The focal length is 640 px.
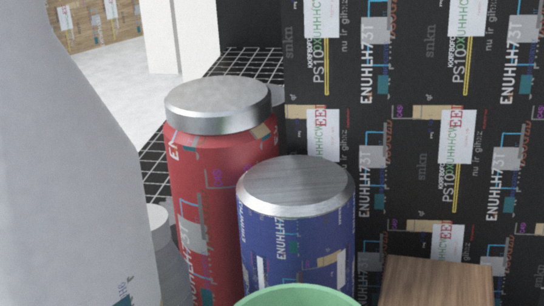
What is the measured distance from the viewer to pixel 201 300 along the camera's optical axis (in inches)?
16.61

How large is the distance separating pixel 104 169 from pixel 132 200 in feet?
0.061

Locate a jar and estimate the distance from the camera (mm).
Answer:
(209, 171), 372 mm

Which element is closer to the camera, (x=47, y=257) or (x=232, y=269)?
(x=47, y=257)

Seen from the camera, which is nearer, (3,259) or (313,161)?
(3,259)

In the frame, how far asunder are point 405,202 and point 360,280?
0.220 ft

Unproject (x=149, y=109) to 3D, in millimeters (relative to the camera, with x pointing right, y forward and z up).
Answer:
(-500, 2602, 178)

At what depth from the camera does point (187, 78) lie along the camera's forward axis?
6.617 feet

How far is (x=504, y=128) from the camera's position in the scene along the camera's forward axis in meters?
0.366

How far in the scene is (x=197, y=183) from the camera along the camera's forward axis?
37.7 centimetres

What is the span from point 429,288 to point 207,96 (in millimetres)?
171

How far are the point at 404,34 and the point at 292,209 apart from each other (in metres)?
0.115

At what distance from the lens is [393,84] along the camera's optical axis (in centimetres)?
36.3

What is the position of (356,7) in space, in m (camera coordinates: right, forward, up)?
(0.046, 0.345, 0.079)

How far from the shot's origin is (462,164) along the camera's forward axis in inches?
14.94

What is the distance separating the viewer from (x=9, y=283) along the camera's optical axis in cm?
21.1

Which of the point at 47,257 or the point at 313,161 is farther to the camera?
the point at 313,161

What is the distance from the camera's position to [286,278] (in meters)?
0.342
